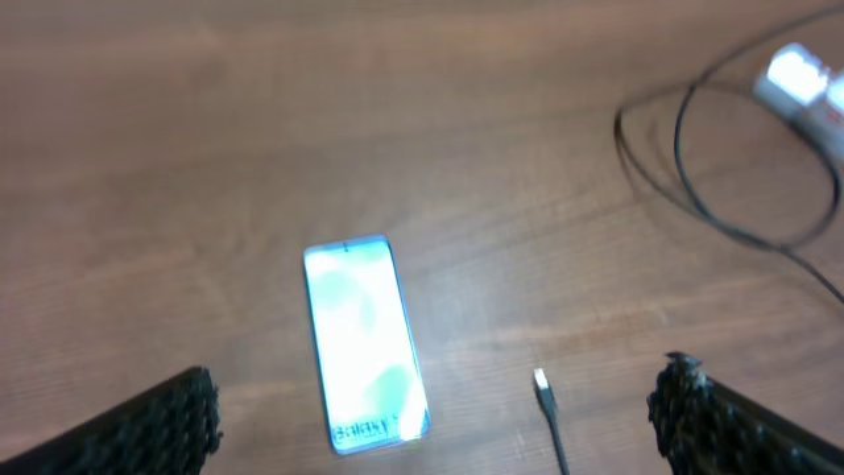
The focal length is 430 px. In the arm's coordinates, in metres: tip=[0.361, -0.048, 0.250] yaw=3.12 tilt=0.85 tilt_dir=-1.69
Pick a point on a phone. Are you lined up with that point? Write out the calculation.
Phone: at (373, 391)
Where the gripper would land if lowered straight down: (383, 407)
Offset right in the image ≈ -0.008 m
Offset up in the image ≈ 0.012 m
Image right, in the arm's axes = (cos(yaw), sin(yaw)) = (cos(3.12), sin(3.12)) = (-1.000, 0.022)
Image up, in the arm's axes = (-sin(yaw), cos(yaw)) = (-0.022, -1.000)
Move = offset right × image right + offset up × image up = -0.008 × (-1.000, 0.022) + 0.012 × (-0.022, -1.000) = (0.008, -0.012) m
New position = tip + move = (0.361, -0.048) + (0.008, -0.012) = (0.369, -0.060) m
Distance to move = √(0.008² + (-0.012)²) = 0.014 m
Lined up (within 0.02 m)? 0.014 < 0.02, so yes
